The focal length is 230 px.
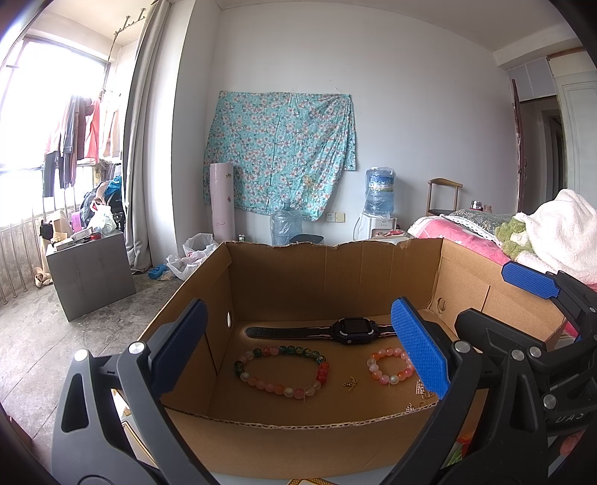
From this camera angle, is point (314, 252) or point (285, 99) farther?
point (285, 99)

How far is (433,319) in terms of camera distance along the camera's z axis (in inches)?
12.51

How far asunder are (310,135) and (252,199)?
938 mm

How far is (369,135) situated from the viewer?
2213 millimetres

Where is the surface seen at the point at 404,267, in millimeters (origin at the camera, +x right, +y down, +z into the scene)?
(167, 45, 337)

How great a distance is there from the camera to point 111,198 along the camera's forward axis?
61.58 inches

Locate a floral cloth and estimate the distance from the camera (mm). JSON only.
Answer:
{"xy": [280, 157], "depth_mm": 2323}

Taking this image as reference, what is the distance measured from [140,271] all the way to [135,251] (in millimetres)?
208

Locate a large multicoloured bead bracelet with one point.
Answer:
[281,368]

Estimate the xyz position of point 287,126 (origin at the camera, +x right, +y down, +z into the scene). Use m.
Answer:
(-0.125, -1.203, 2.228)

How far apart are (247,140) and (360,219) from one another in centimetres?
150.2

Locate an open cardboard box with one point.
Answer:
(283, 424)

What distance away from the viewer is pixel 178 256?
6.144 ft

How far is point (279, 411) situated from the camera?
0.187 meters

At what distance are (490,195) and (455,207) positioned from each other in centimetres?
66.6

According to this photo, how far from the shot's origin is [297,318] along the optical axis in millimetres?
347

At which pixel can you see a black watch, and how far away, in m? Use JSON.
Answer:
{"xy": [352, 329], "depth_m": 0.299}

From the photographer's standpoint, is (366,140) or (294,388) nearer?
(294,388)

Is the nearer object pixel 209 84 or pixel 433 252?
pixel 433 252

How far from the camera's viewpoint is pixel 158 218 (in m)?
1.755

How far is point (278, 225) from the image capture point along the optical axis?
231.6 centimetres
